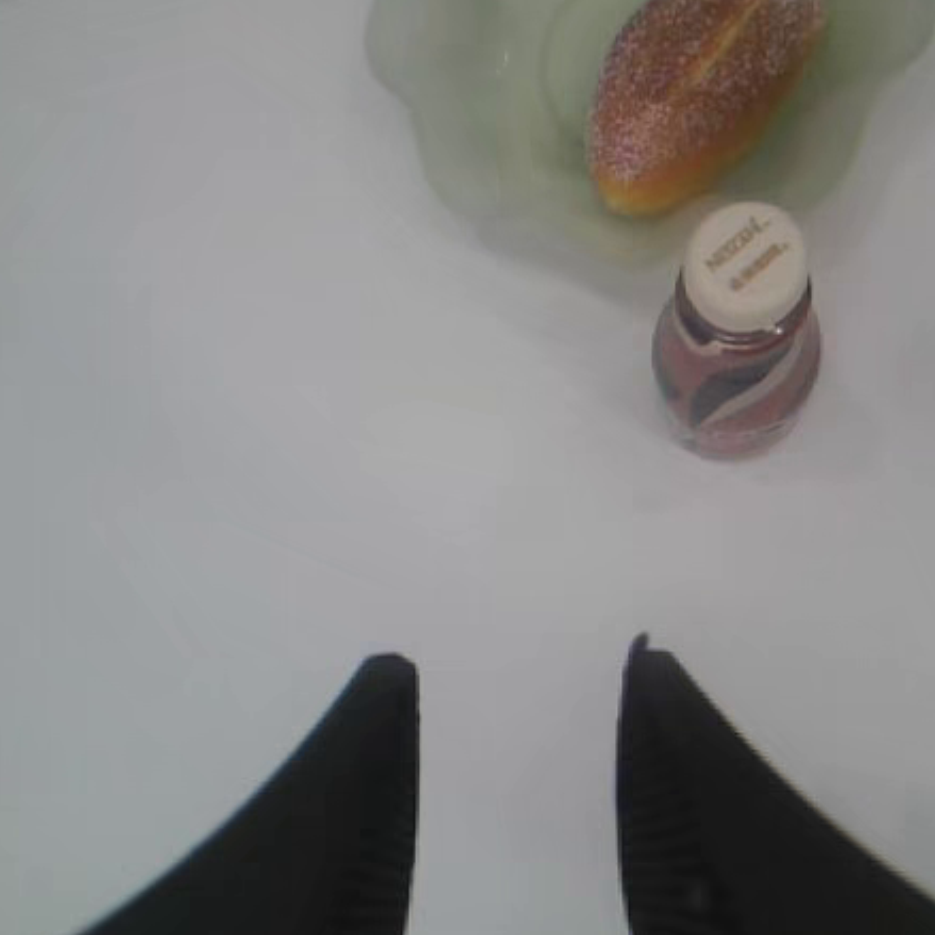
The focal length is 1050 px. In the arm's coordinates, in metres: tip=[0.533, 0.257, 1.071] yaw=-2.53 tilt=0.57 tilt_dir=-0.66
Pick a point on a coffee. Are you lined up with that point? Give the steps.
Coffee: pixel (737, 339)
Where the gripper would land: (644, 663)
Gap right in the image ≈ 0.033 m
Gap up in the image ≈ 0.092 m
Image right, in the arm's axes = (cos(yaw), sin(yaw)) = (cos(-2.53), sin(-2.53)) = (-0.819, -0.574)
Image up, in the arm's axes = (-sin(yaw), cos(yaw)) = (0.574, -0.819)
Move = gap right · image right + gap up · image up = 0.033 · (-0.819, -0.574) + 0.092 · (0.574, -0.819) = (0.026, -0.094) m
New position = tip + move = (0.533, 0.257) + (0.026, -0.094) = (0.559, 0.163) m
Distance to move = √(0.026² + (-0.094)²) = 0.098 m
Lined up (within 0.02 m)? 0.098 ≥ 0.02, so no
